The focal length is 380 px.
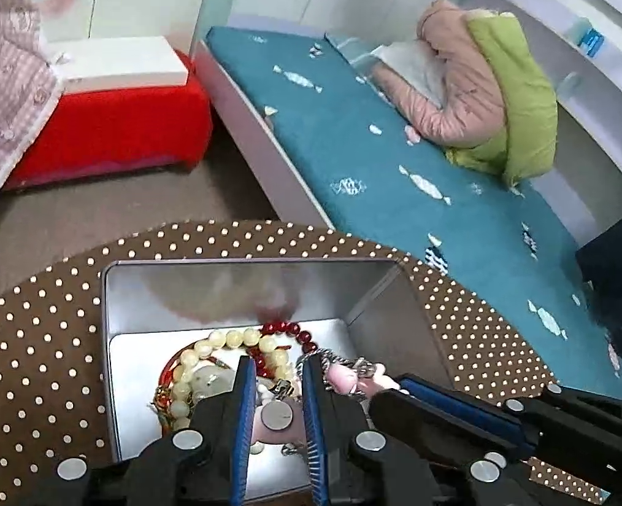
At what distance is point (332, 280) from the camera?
0.189 meters

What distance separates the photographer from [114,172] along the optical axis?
113.0 centimetres

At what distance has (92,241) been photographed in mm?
952

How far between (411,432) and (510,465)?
0.117 ft

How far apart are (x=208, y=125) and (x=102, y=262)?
105.5 centimetres

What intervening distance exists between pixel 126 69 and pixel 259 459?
41.97 inches

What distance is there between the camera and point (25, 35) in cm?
62.2

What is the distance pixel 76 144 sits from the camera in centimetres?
89.0

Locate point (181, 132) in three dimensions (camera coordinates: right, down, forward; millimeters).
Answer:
(-401, -385, 1095)

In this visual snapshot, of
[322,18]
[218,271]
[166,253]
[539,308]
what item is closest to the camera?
[218,271]

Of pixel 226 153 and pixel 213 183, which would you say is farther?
pixel 226 153

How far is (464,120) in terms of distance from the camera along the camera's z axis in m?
1.091

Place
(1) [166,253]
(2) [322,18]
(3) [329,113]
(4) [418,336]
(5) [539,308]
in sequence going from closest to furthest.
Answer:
(4) [418,336], (1) [166,253], (5) [539,308], (3) [329,113], (2) [322,18]

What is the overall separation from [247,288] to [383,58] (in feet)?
4.304

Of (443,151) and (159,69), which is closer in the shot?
(159,69)

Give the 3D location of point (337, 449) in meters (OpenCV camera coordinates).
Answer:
(0.007, 0.043, 0.076)

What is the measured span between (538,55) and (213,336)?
1734 mm

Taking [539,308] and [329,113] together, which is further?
[329,113]

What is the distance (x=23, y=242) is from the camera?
84.4 cm

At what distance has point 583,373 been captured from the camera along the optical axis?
0.822 meters

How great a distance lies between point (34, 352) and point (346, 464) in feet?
0.544

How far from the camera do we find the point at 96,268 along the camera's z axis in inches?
7.54

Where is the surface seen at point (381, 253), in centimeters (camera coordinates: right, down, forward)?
(5.6, 0.0, 29.5)
